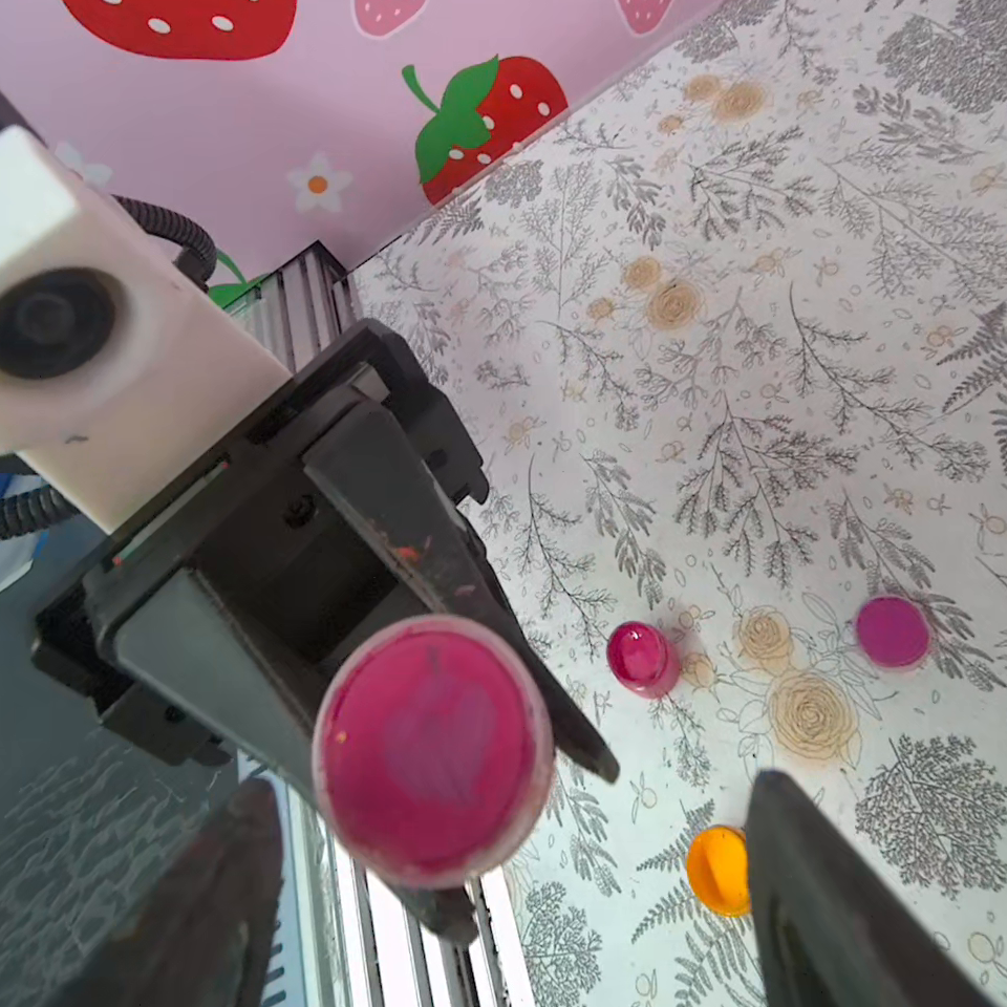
1. How far from the camera would you say the paint jar located at x=431, y=748 is?
0.094 metres.
2. How wide must the gripper open to fit around the paint jar located at x=431, y=748?
0.032 metres.
